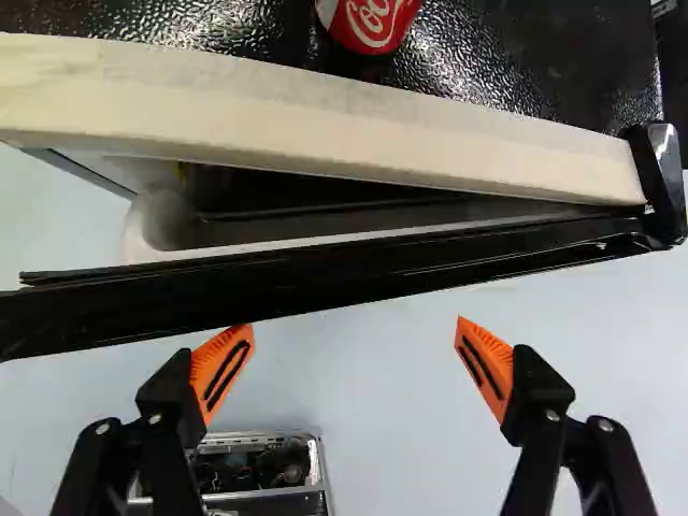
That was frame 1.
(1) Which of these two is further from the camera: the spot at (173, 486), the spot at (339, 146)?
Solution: the spot at (339, 146)
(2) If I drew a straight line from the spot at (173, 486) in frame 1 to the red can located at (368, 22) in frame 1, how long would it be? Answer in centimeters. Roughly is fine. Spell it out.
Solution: twenty-one centimetres
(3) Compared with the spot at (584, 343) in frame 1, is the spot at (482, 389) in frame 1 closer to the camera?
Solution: yes
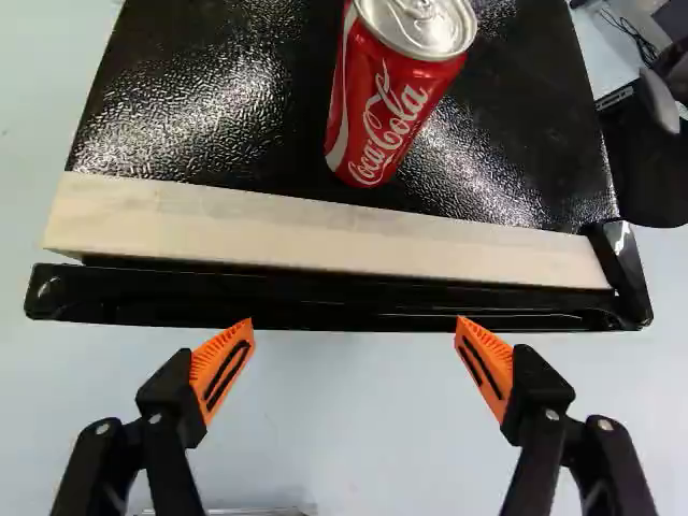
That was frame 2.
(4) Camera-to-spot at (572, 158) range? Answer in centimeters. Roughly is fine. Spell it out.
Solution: twenty-six centimetres
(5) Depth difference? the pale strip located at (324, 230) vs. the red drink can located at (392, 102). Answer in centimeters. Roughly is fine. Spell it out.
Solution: six centimetres
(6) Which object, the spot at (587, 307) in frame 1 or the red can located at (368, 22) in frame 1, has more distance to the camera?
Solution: the spot at (587, 307) in frame 1
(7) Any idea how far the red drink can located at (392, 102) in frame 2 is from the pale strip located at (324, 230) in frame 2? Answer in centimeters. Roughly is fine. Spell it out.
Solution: nine centimetres
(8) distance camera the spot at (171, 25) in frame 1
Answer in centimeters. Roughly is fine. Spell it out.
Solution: thirteen centimetres
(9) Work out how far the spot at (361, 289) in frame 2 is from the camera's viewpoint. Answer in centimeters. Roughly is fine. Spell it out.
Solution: nineteen centimetres
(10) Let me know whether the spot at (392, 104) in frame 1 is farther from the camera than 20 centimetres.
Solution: no
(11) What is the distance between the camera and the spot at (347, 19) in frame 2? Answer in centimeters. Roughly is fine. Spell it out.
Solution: eleven centimetres
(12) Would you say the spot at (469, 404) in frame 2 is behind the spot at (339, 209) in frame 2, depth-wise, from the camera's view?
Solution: yes
